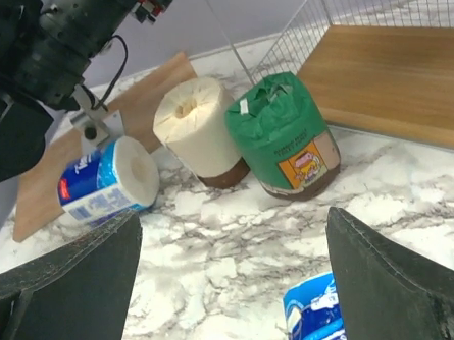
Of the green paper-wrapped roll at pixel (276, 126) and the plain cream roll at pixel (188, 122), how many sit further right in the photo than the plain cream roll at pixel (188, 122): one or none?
one
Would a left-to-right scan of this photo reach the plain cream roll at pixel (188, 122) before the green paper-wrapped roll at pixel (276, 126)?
yes
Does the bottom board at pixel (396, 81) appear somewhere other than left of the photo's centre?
yes
